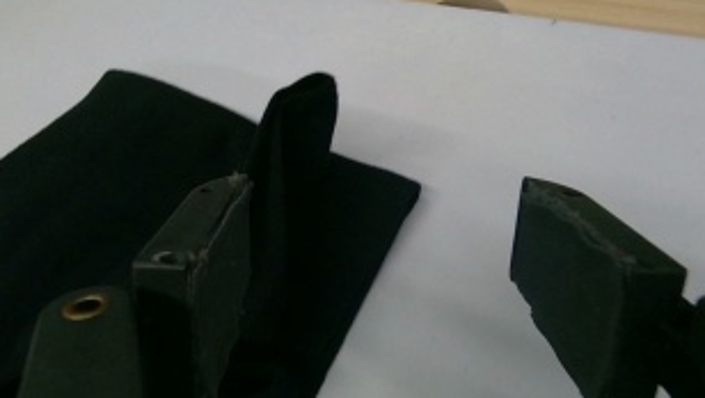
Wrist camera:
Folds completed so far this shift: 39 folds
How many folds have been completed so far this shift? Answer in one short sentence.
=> 39 folds have been completed so far this shift.
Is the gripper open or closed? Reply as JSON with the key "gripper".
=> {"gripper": "open"}
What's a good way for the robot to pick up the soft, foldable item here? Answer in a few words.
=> Pinch a raised fold gently
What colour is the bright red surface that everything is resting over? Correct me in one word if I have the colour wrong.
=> White
How far is pixel [10, 300] located from pixel [644, 353]? Report lengths in centimetres. Round it. Answer in JSON.
=> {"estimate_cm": 23}
Can you tell if the cloth @ [58, 209] is more than 30 cm away from the camera? Answer in JSON.
=> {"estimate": false}
Estimate the distance that separates the cloth @ [58, 209] and pixel [360, 152]. Report lengths in centimetres. Round it. Answer in JSON.
=> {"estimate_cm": 14}
